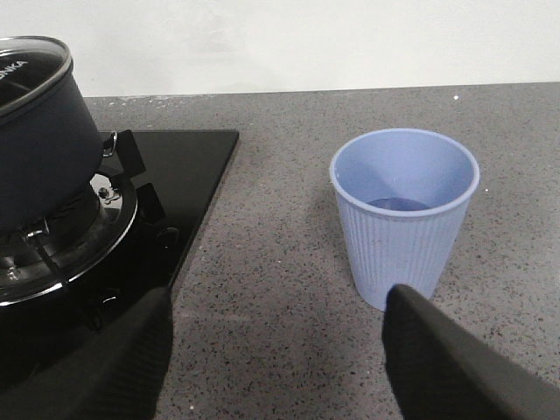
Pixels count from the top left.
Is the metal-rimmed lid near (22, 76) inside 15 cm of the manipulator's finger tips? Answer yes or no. No.
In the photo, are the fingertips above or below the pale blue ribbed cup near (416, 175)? Below.
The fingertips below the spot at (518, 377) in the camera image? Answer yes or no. No.
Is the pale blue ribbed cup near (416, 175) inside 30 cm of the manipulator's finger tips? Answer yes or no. Yes.
